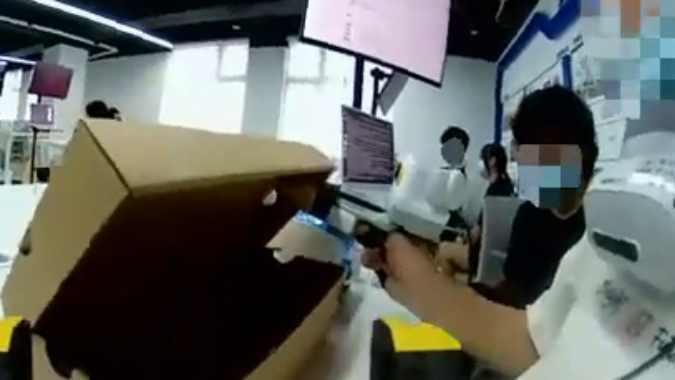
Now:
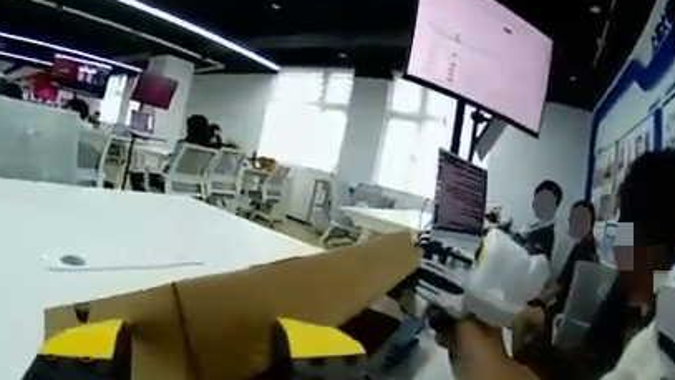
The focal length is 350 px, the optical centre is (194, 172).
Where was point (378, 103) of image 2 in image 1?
[276, 71]
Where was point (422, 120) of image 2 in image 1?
[321, 82]
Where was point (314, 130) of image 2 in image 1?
[212, 103]
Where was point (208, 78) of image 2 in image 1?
[103, 64]
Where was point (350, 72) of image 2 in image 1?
[245, 42]
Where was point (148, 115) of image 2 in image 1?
[47, 107]
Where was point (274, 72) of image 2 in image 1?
[168, 50]
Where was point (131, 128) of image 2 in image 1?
[32, 123]
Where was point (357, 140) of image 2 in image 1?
[257, 108]
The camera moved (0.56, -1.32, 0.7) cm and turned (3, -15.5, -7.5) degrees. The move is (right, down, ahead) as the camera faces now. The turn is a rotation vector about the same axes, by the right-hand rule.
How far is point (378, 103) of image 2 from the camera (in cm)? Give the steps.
Same point in image 1: (276, 71)
Lens distortion: too large to triangulate
Estimated depth ≈ 458.4 cm
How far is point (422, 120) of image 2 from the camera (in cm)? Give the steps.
Same point in image 1: (321, 82)
Lens distortion: too large to triangulate
Estimated depth ≈ 415.2 cm
